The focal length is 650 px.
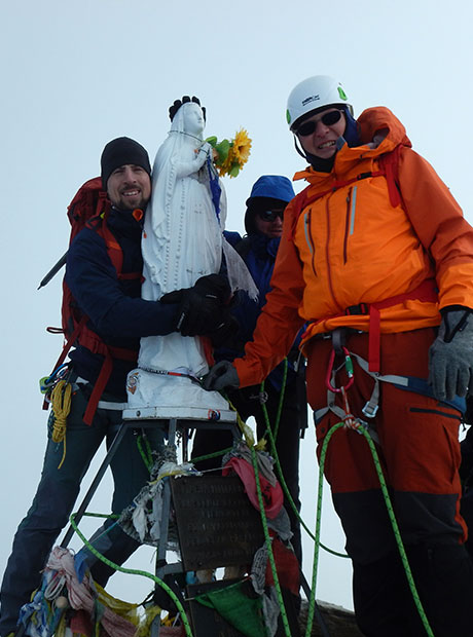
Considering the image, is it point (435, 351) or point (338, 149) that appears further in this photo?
point (338, 149)

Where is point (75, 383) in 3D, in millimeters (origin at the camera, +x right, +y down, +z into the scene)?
(-938, 380, 3760)

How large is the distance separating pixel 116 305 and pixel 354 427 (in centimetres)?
135

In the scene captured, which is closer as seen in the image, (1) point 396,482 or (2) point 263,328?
(1) point 396,482

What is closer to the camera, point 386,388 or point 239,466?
point 386,388

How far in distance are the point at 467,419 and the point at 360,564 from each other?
1.27m

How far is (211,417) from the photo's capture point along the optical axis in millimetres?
3348

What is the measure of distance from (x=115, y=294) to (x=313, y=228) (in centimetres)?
108

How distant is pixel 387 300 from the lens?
2797mm

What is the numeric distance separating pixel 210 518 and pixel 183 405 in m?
0.56

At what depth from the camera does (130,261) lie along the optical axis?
11.8 feet

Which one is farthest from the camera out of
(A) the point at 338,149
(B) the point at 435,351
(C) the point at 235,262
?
(C) the point at 235,262

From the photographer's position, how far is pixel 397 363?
8.96 feet

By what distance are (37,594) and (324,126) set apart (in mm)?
2711

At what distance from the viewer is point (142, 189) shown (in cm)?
360

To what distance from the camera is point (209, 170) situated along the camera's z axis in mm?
3689

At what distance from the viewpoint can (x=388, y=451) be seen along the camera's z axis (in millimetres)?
2732

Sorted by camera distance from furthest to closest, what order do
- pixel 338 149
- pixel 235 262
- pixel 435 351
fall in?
pixel 235 262 → pixel 338 149 → pixel 435 351

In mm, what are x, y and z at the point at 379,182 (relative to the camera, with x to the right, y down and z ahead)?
(653, -620, 2936)

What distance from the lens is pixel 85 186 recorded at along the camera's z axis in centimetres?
387

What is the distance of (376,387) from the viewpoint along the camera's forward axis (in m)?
2.76

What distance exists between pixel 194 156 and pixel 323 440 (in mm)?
1717

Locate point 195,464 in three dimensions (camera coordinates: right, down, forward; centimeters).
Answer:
(-27, 97, 427)
